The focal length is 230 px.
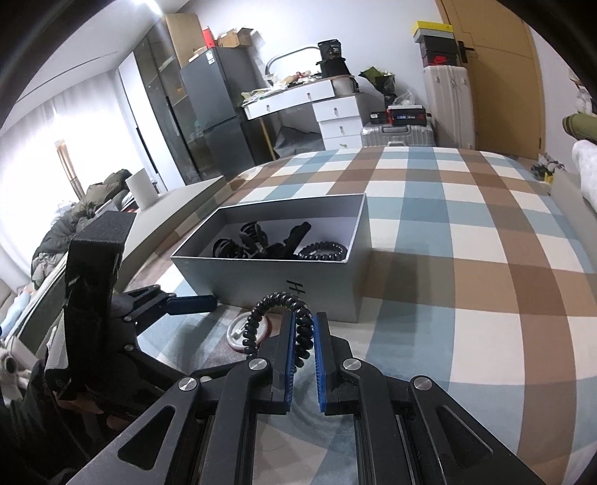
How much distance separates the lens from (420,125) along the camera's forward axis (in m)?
1.087

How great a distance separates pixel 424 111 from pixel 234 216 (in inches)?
53.42

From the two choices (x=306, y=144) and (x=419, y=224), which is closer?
(x=419, y=224)

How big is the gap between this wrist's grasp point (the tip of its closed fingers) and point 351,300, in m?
0.044

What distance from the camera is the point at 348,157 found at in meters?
0.512

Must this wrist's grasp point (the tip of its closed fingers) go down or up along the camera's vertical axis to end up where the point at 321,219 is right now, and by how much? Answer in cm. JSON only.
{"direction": "up", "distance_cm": 7.8}

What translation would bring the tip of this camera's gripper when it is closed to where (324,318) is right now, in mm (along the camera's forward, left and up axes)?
(-17, -8, 7)

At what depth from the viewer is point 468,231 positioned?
217 mm

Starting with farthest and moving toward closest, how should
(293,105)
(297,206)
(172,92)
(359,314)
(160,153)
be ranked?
(160,153) → (172,92) → (293,105) → (297,206) → (359,314)

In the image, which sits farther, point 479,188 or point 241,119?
point 241,119

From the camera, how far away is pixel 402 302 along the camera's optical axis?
0.178m

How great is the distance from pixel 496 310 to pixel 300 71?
2242mm

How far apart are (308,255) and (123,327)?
0.184 meters

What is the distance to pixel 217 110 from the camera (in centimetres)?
168.8

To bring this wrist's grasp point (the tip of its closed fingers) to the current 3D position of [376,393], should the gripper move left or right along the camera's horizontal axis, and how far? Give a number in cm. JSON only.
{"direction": "right", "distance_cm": 2.2}

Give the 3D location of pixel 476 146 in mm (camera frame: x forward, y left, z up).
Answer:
(1149, -1214, 800)

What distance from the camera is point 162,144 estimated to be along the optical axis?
2241mm

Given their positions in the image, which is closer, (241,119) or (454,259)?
(454,259)

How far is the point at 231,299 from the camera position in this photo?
0.218m

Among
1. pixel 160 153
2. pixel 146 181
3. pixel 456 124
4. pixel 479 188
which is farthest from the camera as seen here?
pixel 160 153

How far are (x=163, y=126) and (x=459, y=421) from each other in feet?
10.378

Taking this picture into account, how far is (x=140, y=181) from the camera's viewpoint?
1.776 ft

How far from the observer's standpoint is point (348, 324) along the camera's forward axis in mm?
178

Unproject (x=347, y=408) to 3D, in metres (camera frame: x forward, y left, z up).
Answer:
(0.066, -0.015, -0.051)

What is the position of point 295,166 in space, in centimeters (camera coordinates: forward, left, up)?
(55.2, 2.5, 23.5)

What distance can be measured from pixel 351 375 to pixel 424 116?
148.5 cm

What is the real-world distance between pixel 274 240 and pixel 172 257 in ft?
0.387
